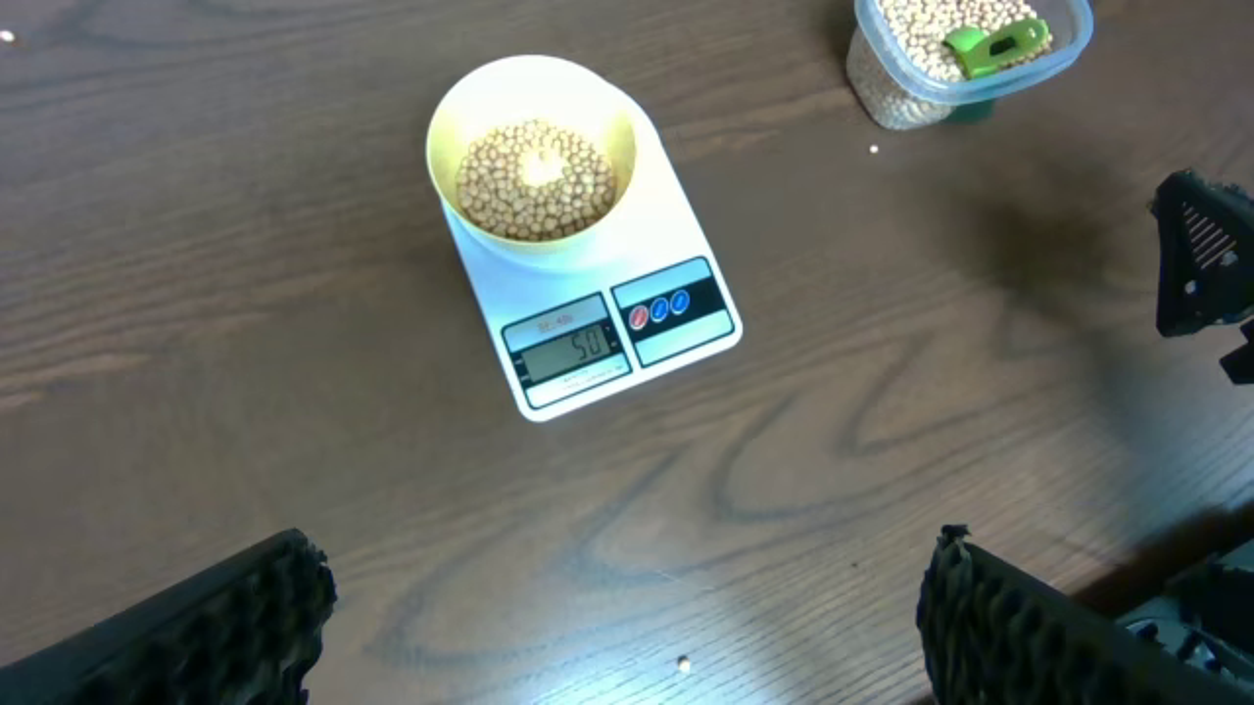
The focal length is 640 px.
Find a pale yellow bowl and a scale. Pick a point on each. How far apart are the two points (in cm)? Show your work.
Pale yellow bowl: at (520, 89), depth ~ 38.1 cm
Scale: at (608, 310), depth ~ 40.2 cm
Offset across the image ~ 14.2 cm
Depth offset = 40.2 - 38.1 = 2.1 cm
Straight-line distance = sqrt(offset across the image**2 + depth offset**2) = sqrt(14.2**2 + 2.1**2) = 14.4 cm
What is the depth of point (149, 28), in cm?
44.0
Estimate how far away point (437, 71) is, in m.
0.455
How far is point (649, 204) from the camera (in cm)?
41.9
